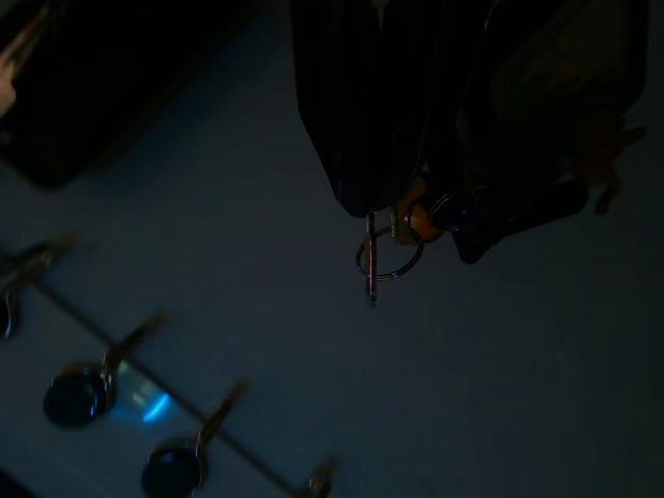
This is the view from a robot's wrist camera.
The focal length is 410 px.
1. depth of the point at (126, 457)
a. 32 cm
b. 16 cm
b. 16 cm
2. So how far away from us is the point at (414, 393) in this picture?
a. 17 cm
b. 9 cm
a. 17 cm
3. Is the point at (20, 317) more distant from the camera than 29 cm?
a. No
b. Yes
a. No
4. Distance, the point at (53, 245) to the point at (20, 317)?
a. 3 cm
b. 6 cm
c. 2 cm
a. 3 cm
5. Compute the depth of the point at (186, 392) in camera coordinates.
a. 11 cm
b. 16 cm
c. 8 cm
b. 16 cm
